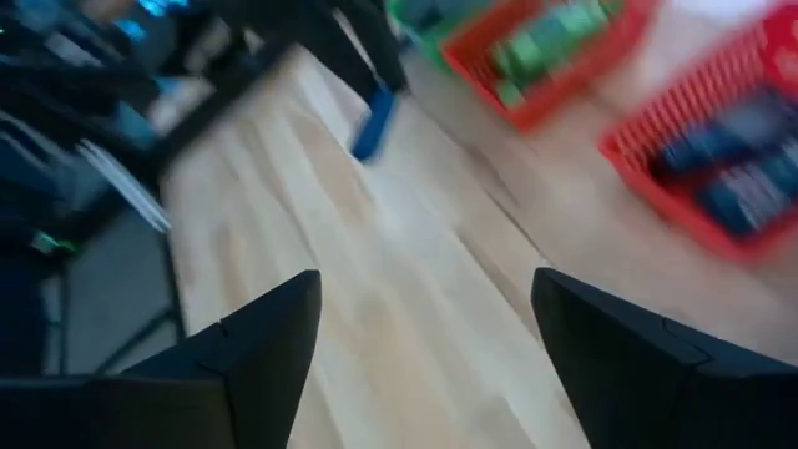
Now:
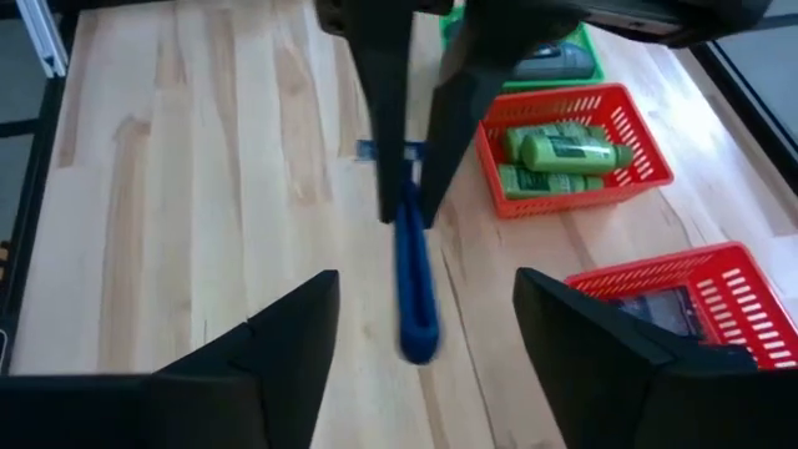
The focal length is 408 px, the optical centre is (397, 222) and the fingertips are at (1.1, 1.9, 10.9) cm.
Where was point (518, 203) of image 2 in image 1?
[526, 108]
